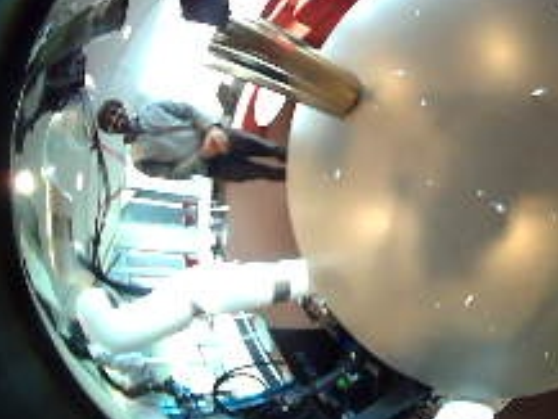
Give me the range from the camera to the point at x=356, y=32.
0.31 m.

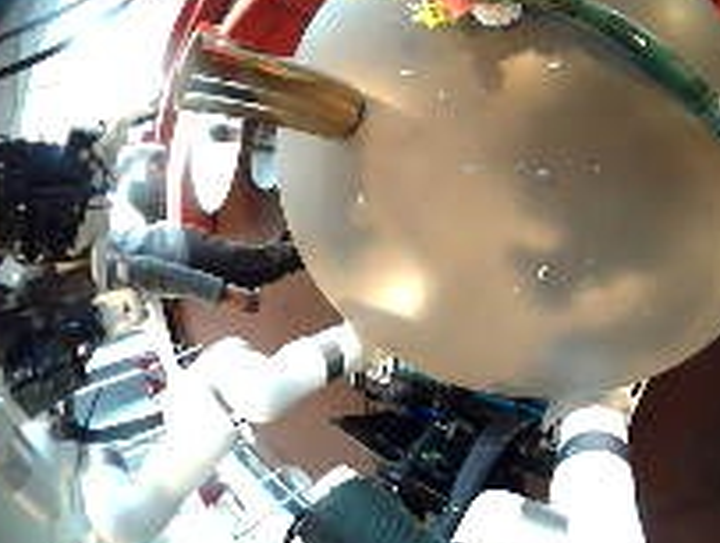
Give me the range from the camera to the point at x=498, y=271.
0.31 m.

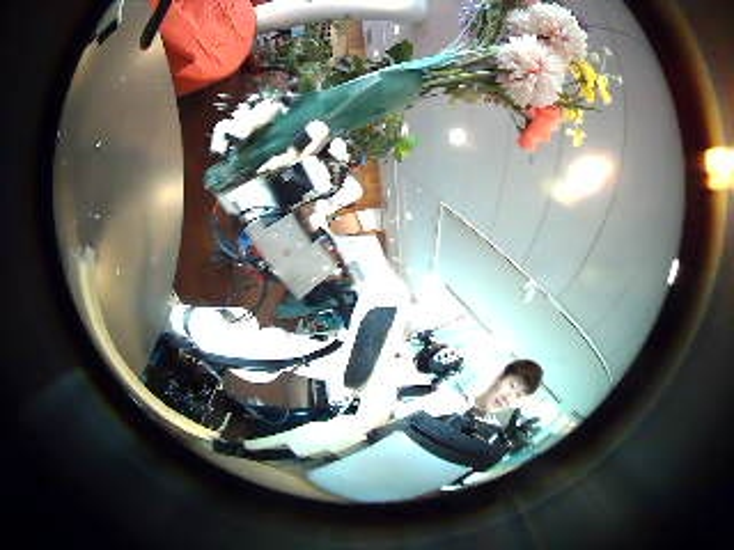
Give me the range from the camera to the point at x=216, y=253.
0.25 m.

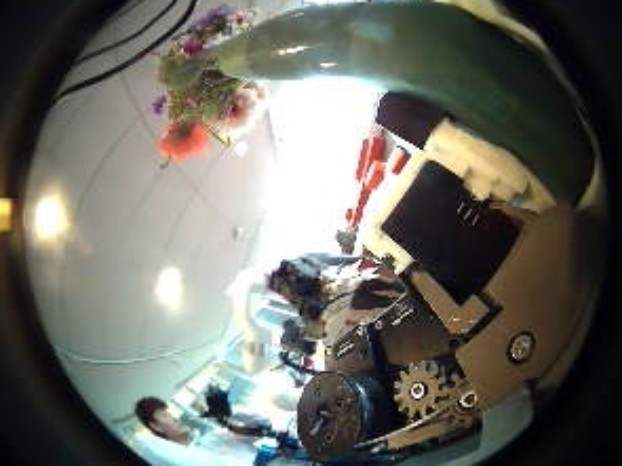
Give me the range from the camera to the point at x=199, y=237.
2.02 m.

